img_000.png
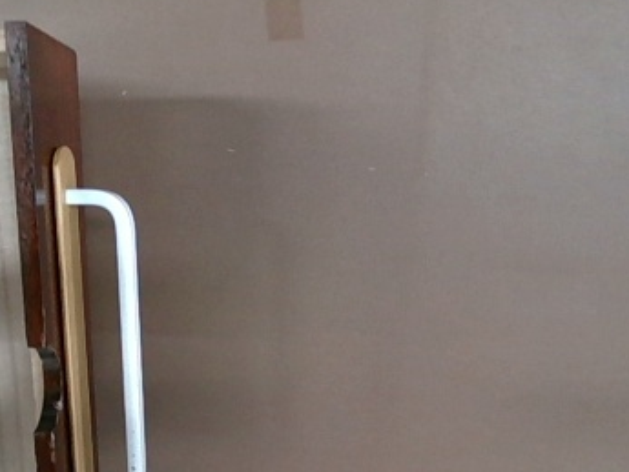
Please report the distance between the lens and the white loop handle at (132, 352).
335mm
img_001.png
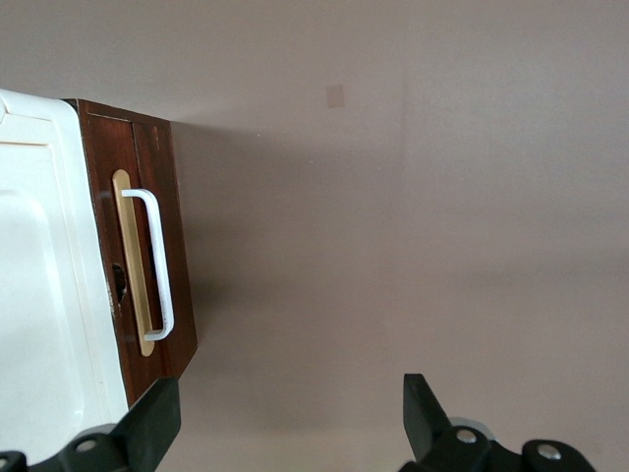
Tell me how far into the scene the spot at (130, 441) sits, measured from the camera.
111mm
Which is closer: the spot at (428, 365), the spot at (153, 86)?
the spot at (153, 86)
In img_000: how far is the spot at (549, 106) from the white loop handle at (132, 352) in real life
316mm
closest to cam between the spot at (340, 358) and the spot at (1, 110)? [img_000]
the spot at (1, 110)
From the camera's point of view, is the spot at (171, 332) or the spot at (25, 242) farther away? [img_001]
the spot at (171, 332)
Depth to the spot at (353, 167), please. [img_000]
486mm
